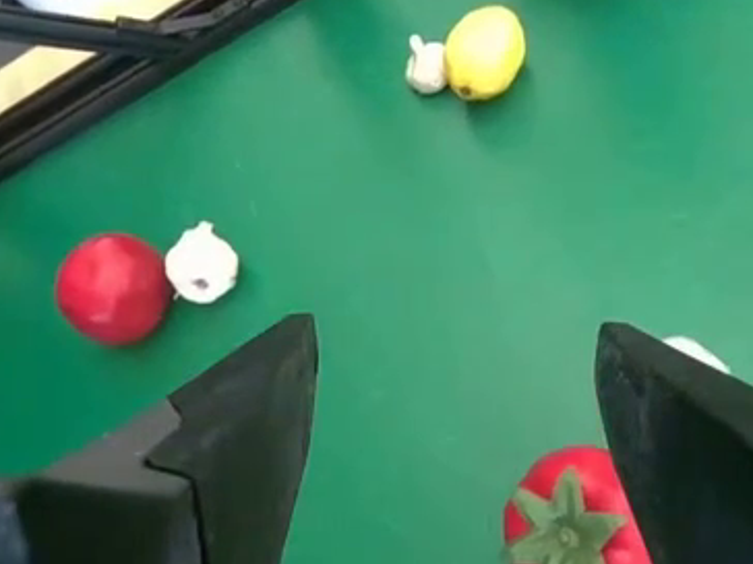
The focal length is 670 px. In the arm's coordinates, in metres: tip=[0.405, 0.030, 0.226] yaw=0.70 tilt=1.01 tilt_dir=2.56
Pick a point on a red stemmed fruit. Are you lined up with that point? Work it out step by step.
Red stemmed fruit: pixel (582, 525)
Going straight down, the gripper lands at: (644, 547)
Gap right in the image ≈ -0.013 m
Gap up in the image ≈ -0.002 m
Image right, in the arm's axes = (cos(yaw), sin(yaw)) = (cos(0.70), sin(0.70)) = (0.765, 0.644)
Image up, in the arm's axes = (-sin(yaw), cos(yaw)) = (-0.644, 0.765)
Move = gap right * image right + gap up * image up = -0.013 * (0.765, 0.644) + (-0.002) * (-0.644, 0.765) = (-0.009, -0.010) m
Goal = tip + move = (0.405, 0.030) + (-0.009, -0.010) = (0.396, 0.020) m
Length of the move = sqrt((-0.009)^2 + (-0.010)^2) = 0.013 m
Lined up (within 0.02 m)? 0.013 < 0.02, so yes
